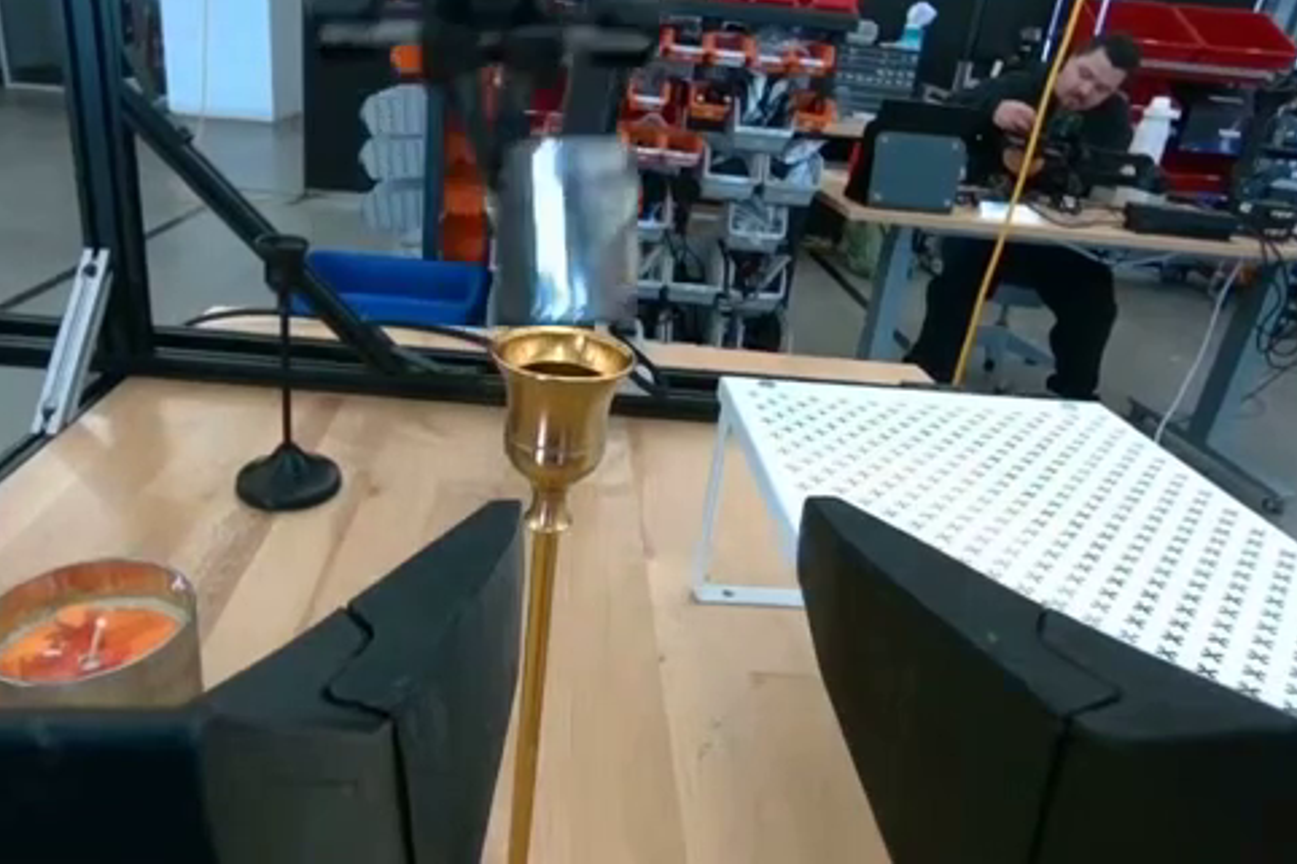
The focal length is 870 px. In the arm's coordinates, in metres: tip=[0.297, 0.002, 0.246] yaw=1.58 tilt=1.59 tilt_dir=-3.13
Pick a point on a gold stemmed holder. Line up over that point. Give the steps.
Gold stemmed holder: pixel (563, 364)
Spot straight below the gripper: below the image
Offset right in the image ≈ -0.013 m
Offset up in the image ≈ 0.089 m
Image right, in the arm's axes = (cos(yaw), sin(yaw)) = (cos(1.58), sin(1.58)) = (-0.009, 1.000)
Image up, in the arm's axes = (-sin(yaw), cos(yaw)) = (-1.000, -0.009)
Move = offset right * image right + offset up * image up = -0.013 * (-0.009, 1.000) + 0.089 * (-1.000, -0.009) = (-0.089, -0.014) m
New position = tip + move = (0.297, 0.002) + (-0.089, -0.014) = (0.208, -0.012) m
Length of the move = sqrt((-0.089)^2 + (-0.014)^2) = 0.090 m
Already lined up (within 0.02 m)? 0.090 >= 0.02, so no
